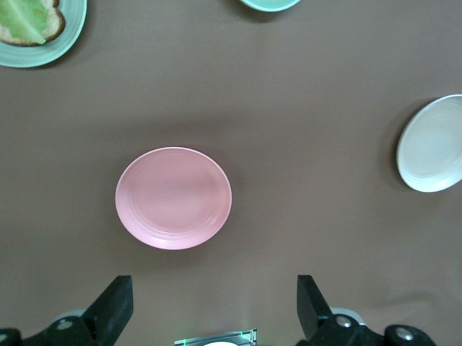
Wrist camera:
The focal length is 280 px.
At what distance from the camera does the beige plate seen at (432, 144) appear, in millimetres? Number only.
558
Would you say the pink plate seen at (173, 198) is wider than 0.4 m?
no
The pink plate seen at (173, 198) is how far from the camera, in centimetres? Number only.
51.0
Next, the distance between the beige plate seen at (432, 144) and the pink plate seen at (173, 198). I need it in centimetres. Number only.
52.2
